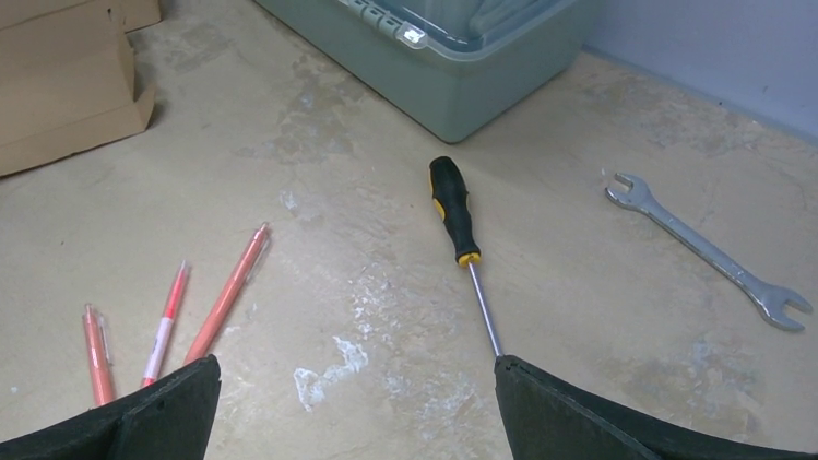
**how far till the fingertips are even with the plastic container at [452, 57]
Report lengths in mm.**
270

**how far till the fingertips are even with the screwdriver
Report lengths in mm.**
242

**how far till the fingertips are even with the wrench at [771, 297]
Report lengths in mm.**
140

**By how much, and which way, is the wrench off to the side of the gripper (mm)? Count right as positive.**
+306

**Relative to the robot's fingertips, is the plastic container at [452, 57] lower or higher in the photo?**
higher

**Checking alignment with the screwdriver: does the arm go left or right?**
right

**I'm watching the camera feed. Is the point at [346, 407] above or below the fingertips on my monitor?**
below

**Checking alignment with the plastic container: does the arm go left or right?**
right

